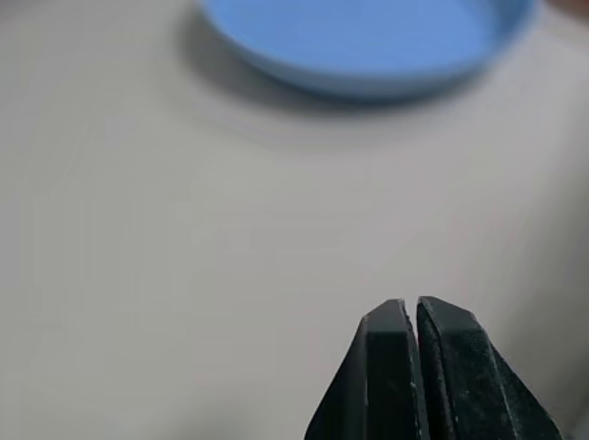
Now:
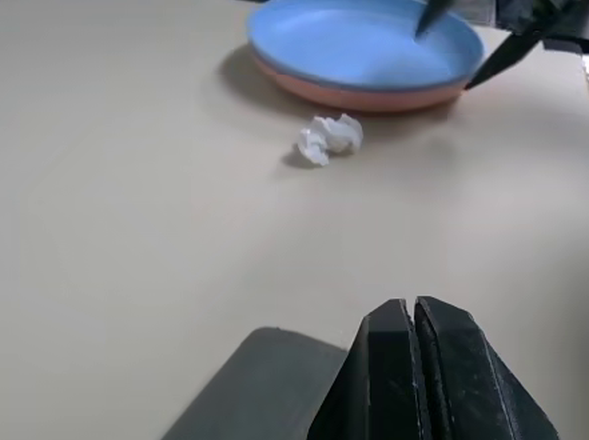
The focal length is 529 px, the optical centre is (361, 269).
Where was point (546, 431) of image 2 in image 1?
on the gripper
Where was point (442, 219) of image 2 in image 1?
out of view
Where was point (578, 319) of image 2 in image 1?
out of view
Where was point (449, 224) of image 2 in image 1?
out of view
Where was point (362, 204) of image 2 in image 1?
out of view
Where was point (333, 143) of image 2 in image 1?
out of view
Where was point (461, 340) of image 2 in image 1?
on the gripper
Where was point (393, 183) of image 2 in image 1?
out of view
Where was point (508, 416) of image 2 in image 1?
on the gripper
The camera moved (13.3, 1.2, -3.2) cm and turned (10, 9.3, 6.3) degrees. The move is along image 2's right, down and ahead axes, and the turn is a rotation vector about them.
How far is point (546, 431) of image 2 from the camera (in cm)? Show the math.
Match in image 1: it moves with the camera, so can't triangulate
Depth ≈ 6.5 cm
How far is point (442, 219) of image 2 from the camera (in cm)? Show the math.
Match in image 1: out of view, so can't triangulate
Depth ≈ 30.1 cm
